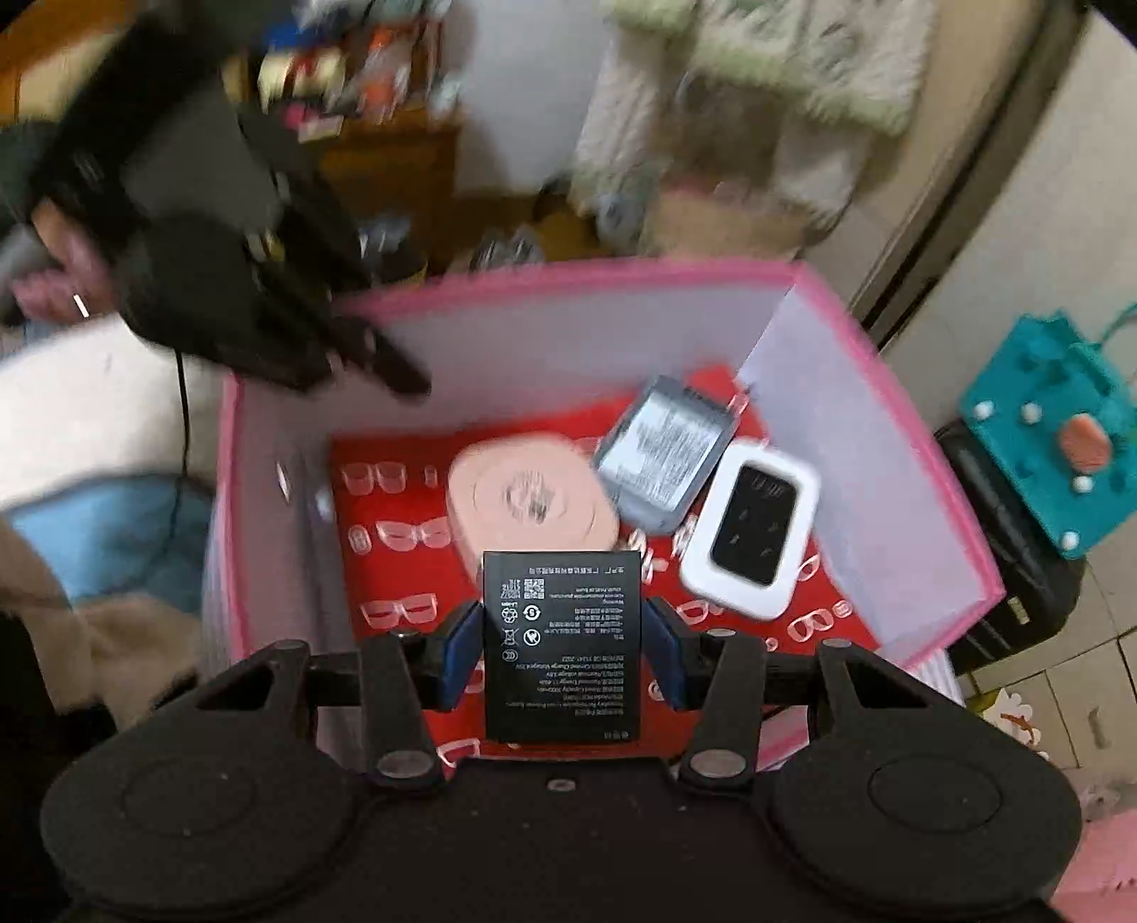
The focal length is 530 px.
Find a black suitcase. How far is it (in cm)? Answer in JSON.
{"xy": [1008, 554], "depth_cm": 53.5}
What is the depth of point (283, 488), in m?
0.22
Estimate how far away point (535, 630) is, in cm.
13.3
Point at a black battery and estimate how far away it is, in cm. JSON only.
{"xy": [561, 625], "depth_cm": 13.3}
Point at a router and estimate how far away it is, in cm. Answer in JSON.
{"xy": [749, 530], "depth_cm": 26.6}
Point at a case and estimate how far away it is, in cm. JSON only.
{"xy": [526, 497], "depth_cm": 24.6}
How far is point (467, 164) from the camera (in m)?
1.30
